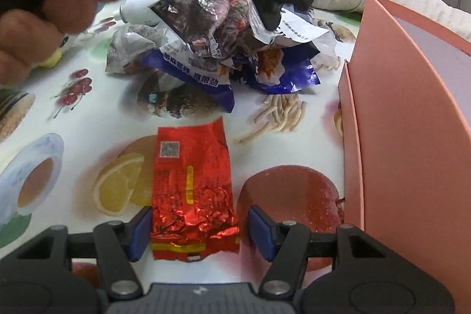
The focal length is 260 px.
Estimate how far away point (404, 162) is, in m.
0.097
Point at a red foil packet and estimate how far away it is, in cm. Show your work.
Pixel: (194, 214)
Edge pixels: (152, 197), (231, 186)
Apparent size = sqrt((231 - 152)^2 + (197 - 186)^2) = 80 px
Physical size ≈ 5.0 cm
Distance from the camera = focal length * physical size / apparent size = 260 * 5.0 / 80 = 16.2 cm
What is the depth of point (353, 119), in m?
0.187
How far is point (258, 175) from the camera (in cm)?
18.9
